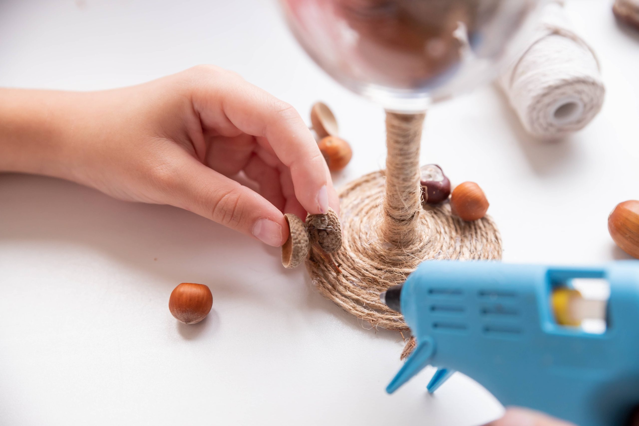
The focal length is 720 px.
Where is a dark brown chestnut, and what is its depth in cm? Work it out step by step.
Pixel: (434, 184)
Endpoints: (430, 164), (438, 202)
Size in the image = sqrt((438 - 430)**2 + (202 - 164)**2) = 39 px
Actual size ~ 1.7 cm
Depth = focal length * actual size / size in the image = 720 * 1.7 / 39 = 31.4 cm
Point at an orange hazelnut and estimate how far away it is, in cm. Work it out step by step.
Pixel: (190, 302)
Endpoints: (169, 309), (212, 296)
Size in the image = sqrt((212 - 169)**2 + (309 - 296)**2) = 45 px
Actual size ~ 1.8 cm
Depth = focal length * actual size / size in the image = 720 * 1.8 / 45 = 28.8 cm
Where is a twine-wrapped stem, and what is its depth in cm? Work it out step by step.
Pixel: (402, 179)
Endpoints: (400, 245), (404, 113)
Size in the image = sqrt((404 - 400)**2 + (245 - 113)**2) = 132 px
Actual size ~ 4.9 cm
Depth = focal length * actual size / size in the image = 720 * 4.9 / 132 = 26.7 cm
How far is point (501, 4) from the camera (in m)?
0.206
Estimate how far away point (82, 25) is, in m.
0.434
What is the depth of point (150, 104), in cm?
30.8
